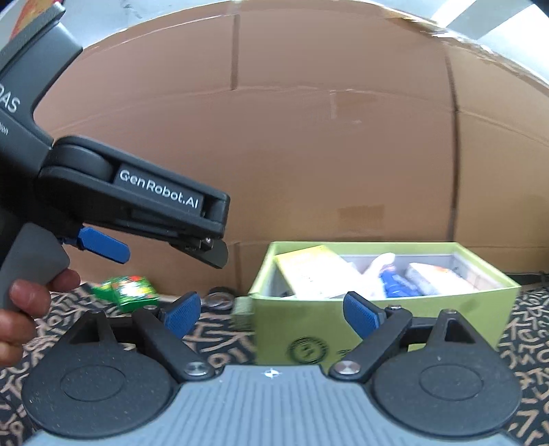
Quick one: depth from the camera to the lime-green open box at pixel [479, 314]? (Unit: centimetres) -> That's 15.7 cm.
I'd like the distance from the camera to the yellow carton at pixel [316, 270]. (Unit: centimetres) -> Depth: 26.6 cm.
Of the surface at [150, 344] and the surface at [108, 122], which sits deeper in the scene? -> The surface at [108, 122].
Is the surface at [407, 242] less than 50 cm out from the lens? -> yep
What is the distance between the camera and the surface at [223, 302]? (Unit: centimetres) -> Roughly 34.1 cm.
